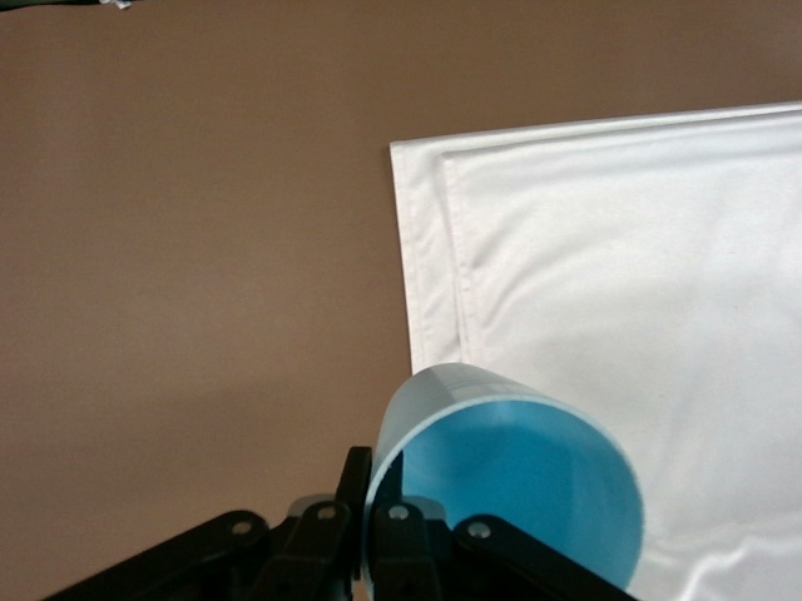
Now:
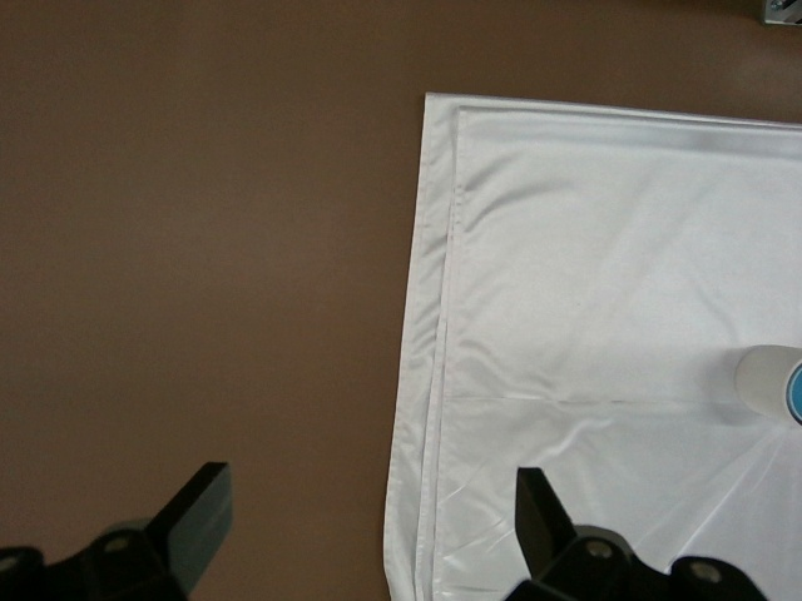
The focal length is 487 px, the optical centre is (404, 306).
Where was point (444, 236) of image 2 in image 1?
[454, 337]
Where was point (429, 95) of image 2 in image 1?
[395, 146]
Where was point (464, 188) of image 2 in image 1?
[470, 265]
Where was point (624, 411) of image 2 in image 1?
[761, 535]
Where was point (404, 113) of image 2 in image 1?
[365, 177]
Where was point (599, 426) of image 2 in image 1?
[730, 564]
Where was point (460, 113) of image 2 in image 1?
[444, 163]
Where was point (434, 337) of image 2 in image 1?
hidden
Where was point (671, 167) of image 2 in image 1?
[747, 181]
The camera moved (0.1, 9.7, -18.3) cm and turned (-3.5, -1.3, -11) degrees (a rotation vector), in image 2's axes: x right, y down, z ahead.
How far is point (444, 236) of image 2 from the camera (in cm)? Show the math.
Same point in image 1: (454, 337)
Lens distortion: small
With the camera's turn undone = (454, 337) rotated by (3.5, 1.3, 11) degrees = (461, 317)
Parallax in y = 317 − 236 = 81 px
Pixels from centre = 317 − 306 = 11 px
Depth = (focal length × move down − pixels from centre × move ahead) / parallax = (487 × 9.7 − 11 × (-18.3)) / 81 = (4723.9 − (-201.3)) / 81 = 4925.2 / 81 = 60.8 cm
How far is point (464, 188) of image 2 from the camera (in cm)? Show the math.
Same point in image 1: (470, 265)
Lens distortion: small
With the camera's turn undone = (470, 265) rotated by (3.5, 1.3, 11) degrees = (491, 249)
Parallax in y = 249 − 188 = 61 px
Pixels from centre = 249 − 306 = -57 px
Depth = (focal length × move down − pixels from centre × move ahead) / parallax = (487 × 9.7 − (-57) × (-18.3)) / 61 = (4723.9 − 1043.1) / 61 = 3680.8 / 61 = 60.3 cm
